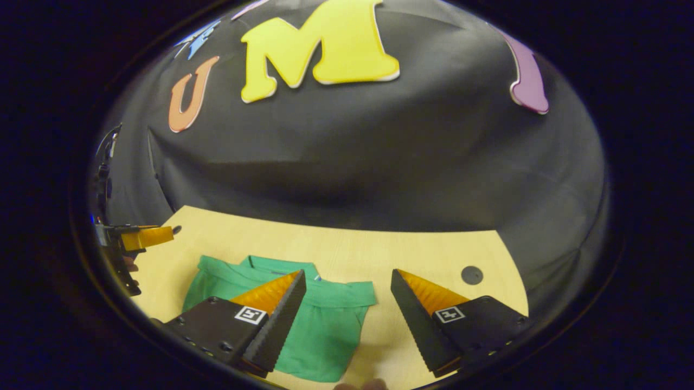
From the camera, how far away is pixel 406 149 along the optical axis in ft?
0.959

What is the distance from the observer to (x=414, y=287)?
10.3cm

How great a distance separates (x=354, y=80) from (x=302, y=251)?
384 millimetres

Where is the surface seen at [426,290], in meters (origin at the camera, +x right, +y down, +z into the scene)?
(0.055, 0.072, 0.096)

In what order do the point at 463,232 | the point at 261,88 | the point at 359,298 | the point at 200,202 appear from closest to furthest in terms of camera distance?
the point at 359,298 → the point at 261,88 → the point at 463,232 → the point at 200,202

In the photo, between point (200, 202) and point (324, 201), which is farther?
point (200, 202)

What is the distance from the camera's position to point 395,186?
34.6 centimetres

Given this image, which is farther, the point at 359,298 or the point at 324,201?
the point at 324,201

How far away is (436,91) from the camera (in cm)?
20.6

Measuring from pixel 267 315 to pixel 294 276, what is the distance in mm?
63

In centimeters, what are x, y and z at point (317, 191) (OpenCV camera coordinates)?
(-7.0, -2.2, 39.2)

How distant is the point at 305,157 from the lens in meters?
0.343

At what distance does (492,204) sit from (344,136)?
378 millimetres

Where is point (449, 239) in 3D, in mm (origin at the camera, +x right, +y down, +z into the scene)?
(234, 103, 344)

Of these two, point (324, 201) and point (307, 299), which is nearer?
point (307, 299)

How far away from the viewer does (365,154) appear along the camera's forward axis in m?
0.315

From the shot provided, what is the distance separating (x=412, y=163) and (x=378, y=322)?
319 millimetres

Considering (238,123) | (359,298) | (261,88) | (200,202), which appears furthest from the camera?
(200,202)

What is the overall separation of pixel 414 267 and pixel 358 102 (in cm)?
35.6

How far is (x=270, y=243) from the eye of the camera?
1.172ft

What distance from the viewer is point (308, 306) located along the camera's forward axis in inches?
8.70

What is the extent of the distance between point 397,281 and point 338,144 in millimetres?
276

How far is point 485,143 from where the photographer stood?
0.778ft
